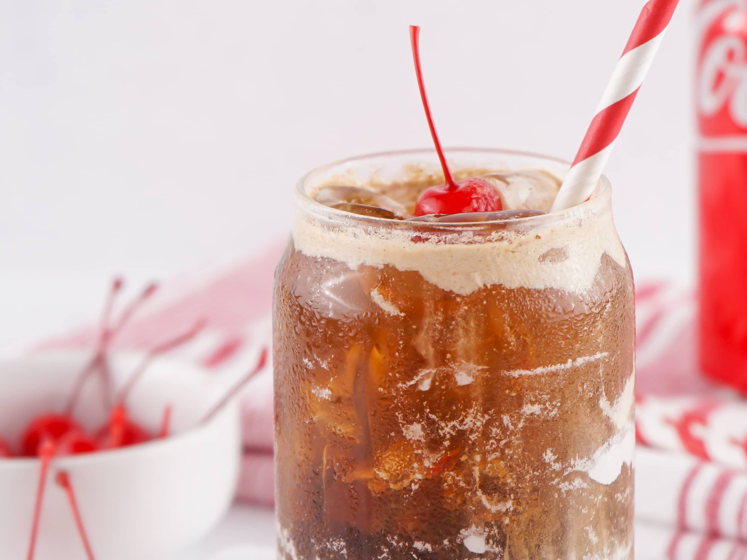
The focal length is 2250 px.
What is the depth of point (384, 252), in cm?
45.5
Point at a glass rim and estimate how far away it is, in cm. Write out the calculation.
Location: (456, 219)
Endpoints: (295, 190), (607, 194)
Size in pixels = sqrt((607 - 295)**2 + (194 - 190)**2) = 312 px
Physical size ~ 6.4 cm
Distance from the camera = focal length * physical size / size in pixels = 2250 * 6.4 / 312 = 46.2 cm
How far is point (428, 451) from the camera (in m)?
0.46
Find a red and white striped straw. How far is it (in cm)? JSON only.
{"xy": [646, 33], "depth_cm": 47.5}
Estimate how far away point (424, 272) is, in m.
0.45
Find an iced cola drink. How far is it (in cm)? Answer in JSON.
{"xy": [454, 456], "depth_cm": 45.6}
